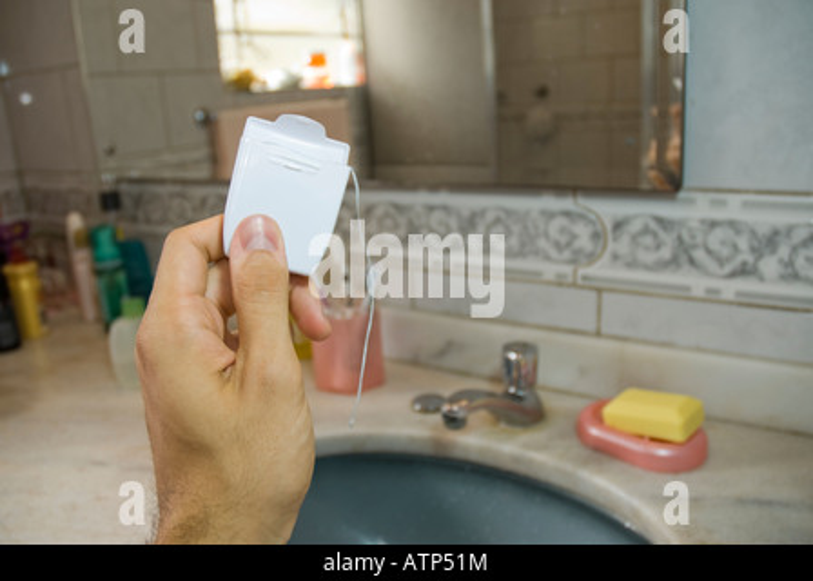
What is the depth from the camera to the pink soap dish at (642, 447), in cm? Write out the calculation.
Edge pixels: (576, 419), (707, 457)
Actual span across the line of sight ≈ 13.3 cm
Apparent span = √((707 - 576)² + (457 - 419)²) = 136 px
Focal length ≈ 710 px
Distance from the camera = focal length × actual span / apparent span = 710 × 13.3 / 136 = 69.4 cm
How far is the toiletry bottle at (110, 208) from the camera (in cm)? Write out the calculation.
Edge pixels: (108, 175), (117, 239)
Actual span across the line of sight ≈ 11.3 cm
Apparent span = √((117 - 108)² + (239 - 175)²) = 65 px
Distance from the camera = focal length × actual span / apparent span = 710 × 11.3 / 65 = 123.4 cm
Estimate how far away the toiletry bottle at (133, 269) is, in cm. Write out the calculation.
Edge pixels: (131, 238), (144, 300)
Actual span across the line of sight ≈ 10.8 cm
Apparent span = √((144 - 131)² + (300 - 238)²) = 63 px
Distance from the camera = focal length × actual span / apparent span = 710 × 10.8 / 63 = 121.7 cm
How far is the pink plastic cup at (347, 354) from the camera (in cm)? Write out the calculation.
Edge pixels: (349, 307), (349, 395)
Actual span across the line of sight ≈ 11.1 cm
Apparent span = 395 - 307 = 88 px
Distance from the camera = focal length × actual span / apparent span = 710 × 11.1 / 88 = 89.6 cm
